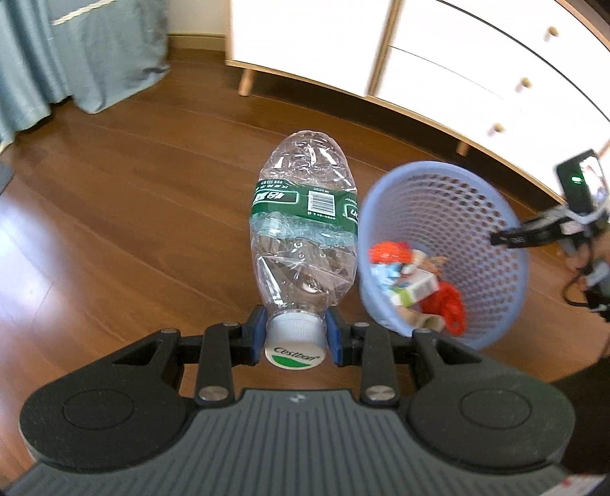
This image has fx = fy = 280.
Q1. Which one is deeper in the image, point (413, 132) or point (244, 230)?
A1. point (413, 132)

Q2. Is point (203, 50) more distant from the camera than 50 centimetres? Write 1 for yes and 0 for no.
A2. 1

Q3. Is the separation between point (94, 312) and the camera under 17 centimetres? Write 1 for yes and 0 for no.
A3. 0

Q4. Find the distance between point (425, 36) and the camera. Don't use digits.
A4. forty-three centimetres

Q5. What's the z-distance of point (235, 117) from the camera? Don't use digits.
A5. sixty-eight centimetres

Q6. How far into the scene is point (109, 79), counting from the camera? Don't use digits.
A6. sixty-five centimetres

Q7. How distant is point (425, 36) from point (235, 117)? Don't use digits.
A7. fifty-two centimetres

